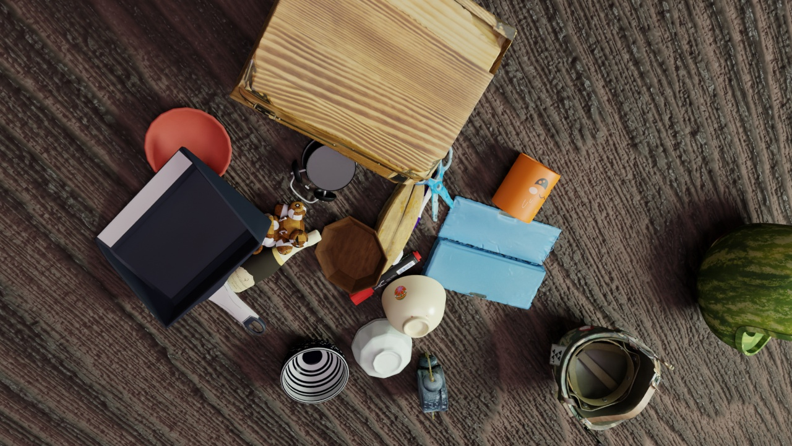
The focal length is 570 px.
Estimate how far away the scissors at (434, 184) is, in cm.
93.9
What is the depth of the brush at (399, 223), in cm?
96.9
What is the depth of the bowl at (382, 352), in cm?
105.9
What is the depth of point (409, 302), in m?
0.974
